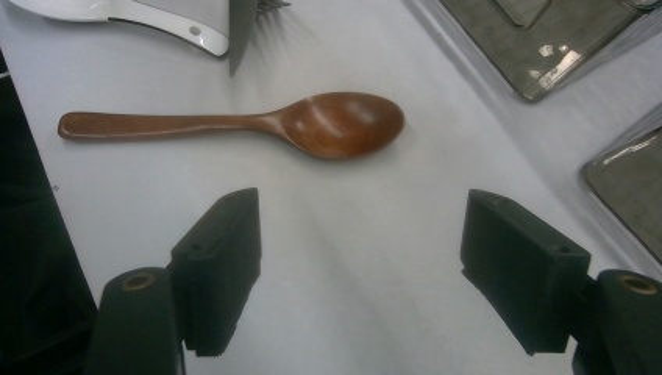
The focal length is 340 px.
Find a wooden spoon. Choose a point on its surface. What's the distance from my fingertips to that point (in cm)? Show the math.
Where the fingertips would meet: at (357, 207), depth ~ 11.2 cm
Wooden spoon: at (339, 125), depth ~ 18.1 cm
Ahead = object depth - fingertip depth = 18.1 - 11.2 = 6.9 cm
Right of the fingertips ~ -0.4 cm
Down from the fingertips ~ -3.9 cm
Distance = sqrt(ahead**2 + right**2 + down**2) = sqrt(6.9**2 + (-0.4)**2 + (-3.9)**2) = 7.9 cm
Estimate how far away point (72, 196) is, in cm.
17.3
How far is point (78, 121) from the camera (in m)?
0.18
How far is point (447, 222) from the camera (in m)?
0.19
